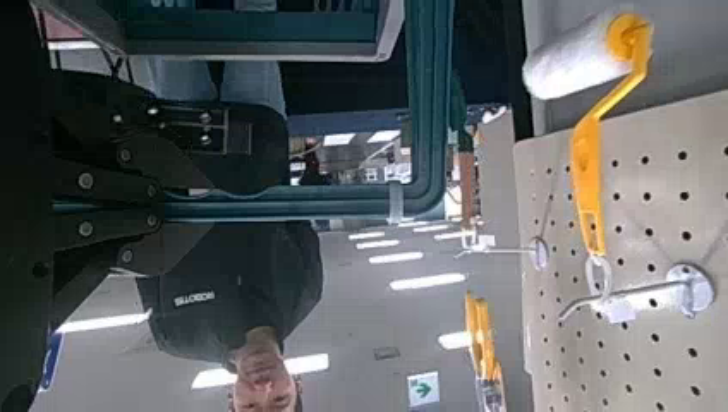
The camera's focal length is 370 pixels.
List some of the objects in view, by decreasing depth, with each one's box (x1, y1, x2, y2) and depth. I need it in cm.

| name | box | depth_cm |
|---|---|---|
| ceiling light | [390, 273, 465, 290] | 445.1 |
| ceiling light | [438, 331, 472, 350] | 373.2 |
| yellow handled tool | [465, 292, 496, 381] | 42.9 |
| white pegboard | [515, 91, 728, 412] | 28.0 |
| metal pegboard hook | [558, 263, 714, 321] | 26.1 |
| yellow paint roller | [524, 7, 652, 256] | 21.5 |
| yellow handled tool | [572, 14, 652, 256] | 21.1 |

